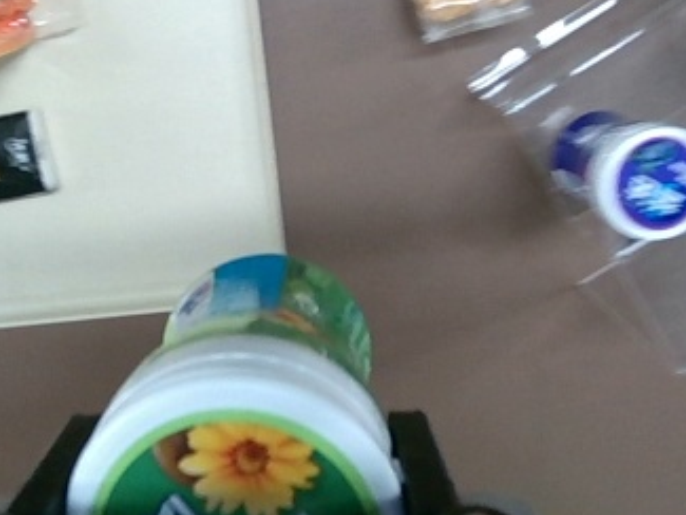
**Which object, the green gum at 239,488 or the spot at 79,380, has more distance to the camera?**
spot at 79,380

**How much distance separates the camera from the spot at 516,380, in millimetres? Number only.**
598

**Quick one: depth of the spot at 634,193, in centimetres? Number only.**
38.4

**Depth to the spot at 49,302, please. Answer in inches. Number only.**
22.1

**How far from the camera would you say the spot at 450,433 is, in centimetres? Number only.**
60.7

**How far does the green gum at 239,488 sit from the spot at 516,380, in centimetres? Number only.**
49.2

